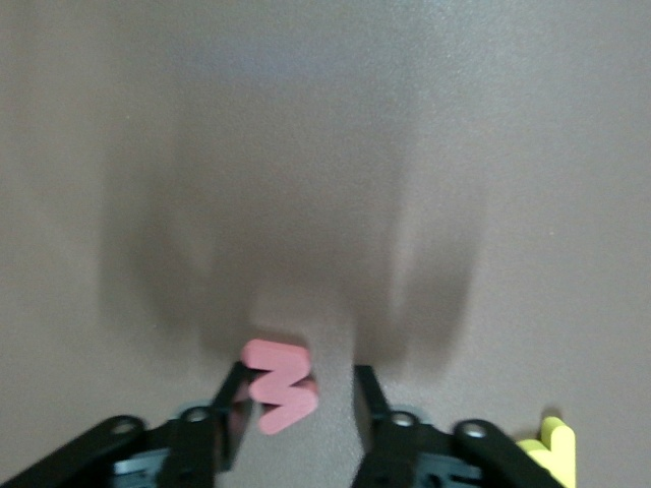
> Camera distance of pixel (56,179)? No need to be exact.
Close to 6 in.
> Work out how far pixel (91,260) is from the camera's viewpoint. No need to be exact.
Roughly 6 in from the viewpoint.
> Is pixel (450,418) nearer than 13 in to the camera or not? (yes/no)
yes
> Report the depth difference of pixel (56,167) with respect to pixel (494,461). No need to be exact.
About 2 in.
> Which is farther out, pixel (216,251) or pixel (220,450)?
Pixel (216,251) is further.
